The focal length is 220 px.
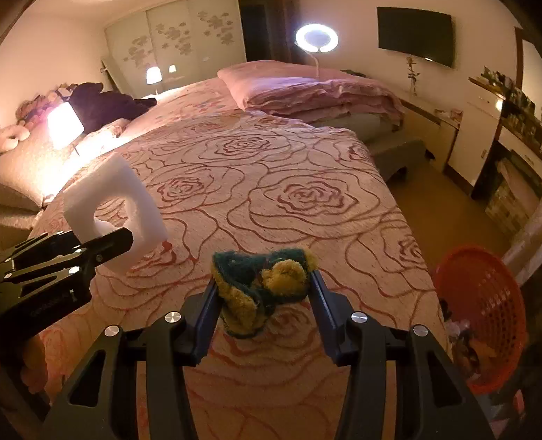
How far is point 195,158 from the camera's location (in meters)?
0.295

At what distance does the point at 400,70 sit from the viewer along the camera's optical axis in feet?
4.898

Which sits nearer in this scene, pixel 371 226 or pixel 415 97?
pixel 371 226

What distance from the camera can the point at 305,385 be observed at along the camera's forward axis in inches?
4.03

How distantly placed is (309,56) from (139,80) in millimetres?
2845

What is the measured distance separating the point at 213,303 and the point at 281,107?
830 mm

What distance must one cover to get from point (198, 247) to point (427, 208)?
126.3 centimetres

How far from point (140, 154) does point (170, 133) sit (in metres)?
0.130

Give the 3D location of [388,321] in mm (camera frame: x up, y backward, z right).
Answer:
(-72, -124, 84)

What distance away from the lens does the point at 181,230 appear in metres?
0.197

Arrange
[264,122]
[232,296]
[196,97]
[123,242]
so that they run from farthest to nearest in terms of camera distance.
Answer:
[196,97] → [264,122] → [123,242] → [232,296]

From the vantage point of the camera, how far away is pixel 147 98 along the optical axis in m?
1.501

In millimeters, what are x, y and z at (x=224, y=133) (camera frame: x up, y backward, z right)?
(152, -351, -82)

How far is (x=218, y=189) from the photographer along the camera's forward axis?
0.777ft

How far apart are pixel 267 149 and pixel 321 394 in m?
0.288

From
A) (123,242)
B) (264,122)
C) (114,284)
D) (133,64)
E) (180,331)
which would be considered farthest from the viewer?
(133,64)

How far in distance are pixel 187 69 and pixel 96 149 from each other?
2.853 m

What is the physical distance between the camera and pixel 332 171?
251mm

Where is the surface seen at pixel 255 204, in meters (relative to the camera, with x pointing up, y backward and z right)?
(0.016, -0.216, -0.015)

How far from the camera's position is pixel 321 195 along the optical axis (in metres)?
0.221

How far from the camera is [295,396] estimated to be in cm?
9.7

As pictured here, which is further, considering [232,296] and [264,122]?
[264,122]

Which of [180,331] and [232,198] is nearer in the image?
[180,331]
